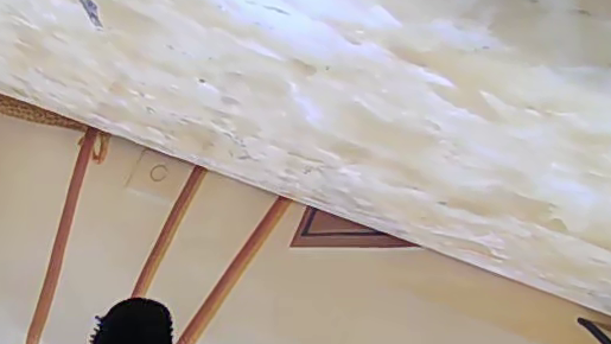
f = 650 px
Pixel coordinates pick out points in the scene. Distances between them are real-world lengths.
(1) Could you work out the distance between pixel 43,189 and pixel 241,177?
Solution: 17.4 cm
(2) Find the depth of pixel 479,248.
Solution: 42.4 cm
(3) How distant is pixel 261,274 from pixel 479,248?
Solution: 15.1 cm
